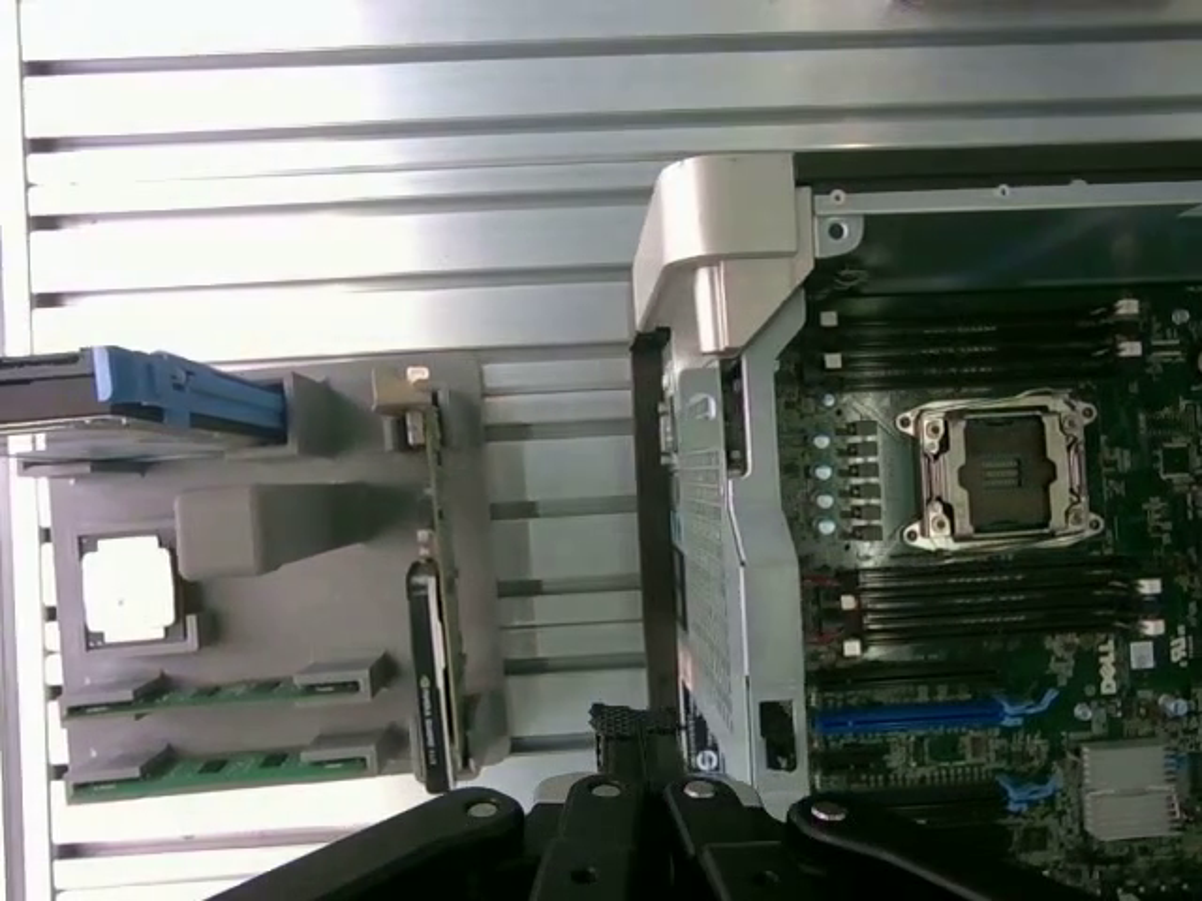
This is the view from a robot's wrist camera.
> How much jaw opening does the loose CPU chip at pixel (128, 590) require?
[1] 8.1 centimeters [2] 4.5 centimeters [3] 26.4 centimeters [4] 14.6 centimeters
[2] 4.5 centimeters
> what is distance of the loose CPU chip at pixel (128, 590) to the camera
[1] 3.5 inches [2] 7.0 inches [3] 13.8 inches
[3] 13.8 inches
